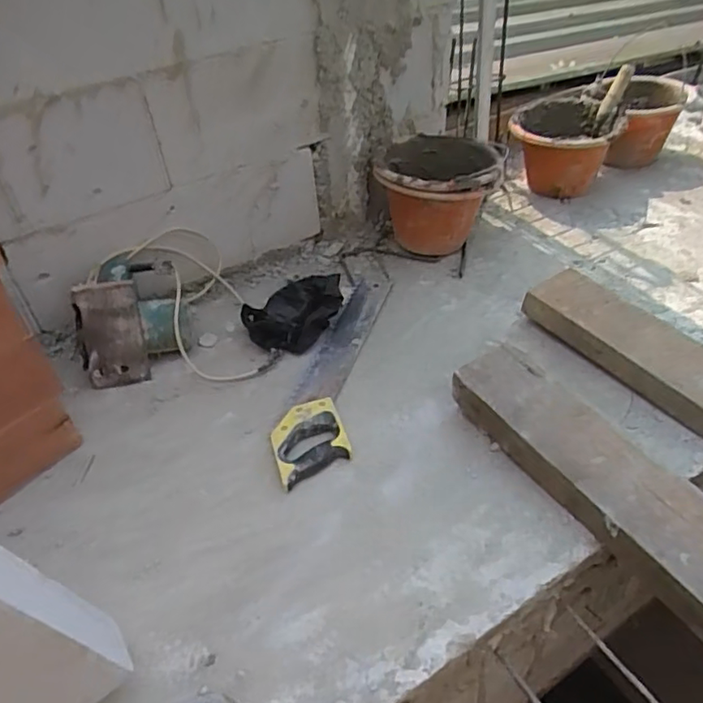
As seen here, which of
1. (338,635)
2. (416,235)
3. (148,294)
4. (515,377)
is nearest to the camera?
(338,635)

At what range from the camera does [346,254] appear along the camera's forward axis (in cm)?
130.0

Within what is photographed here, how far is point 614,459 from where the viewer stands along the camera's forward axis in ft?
2.479

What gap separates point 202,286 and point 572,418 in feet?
2.523

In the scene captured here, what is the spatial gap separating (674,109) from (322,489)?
121.7 cm

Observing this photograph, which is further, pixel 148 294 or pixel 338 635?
pixel 148 294

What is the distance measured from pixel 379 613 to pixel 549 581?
209 millimetres

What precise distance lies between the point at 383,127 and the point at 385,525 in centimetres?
83.9

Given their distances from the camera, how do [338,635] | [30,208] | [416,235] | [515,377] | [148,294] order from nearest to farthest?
[338,635] → [515,377] → [30,208] → [148,294] → [416,235]

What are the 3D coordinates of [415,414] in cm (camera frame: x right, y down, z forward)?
(10.1, 10.0, 94.9)

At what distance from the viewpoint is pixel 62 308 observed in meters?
1.086

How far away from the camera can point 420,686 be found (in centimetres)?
65.3

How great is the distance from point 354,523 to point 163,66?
78.6cm

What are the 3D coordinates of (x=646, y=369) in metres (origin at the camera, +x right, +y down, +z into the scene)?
(0.456, 0.028, 0.923)

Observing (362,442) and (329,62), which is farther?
(329,62)

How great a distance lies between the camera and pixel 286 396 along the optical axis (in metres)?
1.001

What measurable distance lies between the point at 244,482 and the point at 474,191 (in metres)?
0.679

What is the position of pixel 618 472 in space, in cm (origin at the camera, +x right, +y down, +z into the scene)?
(33.3, 15.1, 74.4)

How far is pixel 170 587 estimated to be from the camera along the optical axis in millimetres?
766

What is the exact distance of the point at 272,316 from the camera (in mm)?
1121

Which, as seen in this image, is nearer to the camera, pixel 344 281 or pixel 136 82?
pixel 136 82

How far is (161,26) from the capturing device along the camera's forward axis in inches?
36.86

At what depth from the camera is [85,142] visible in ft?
3.338
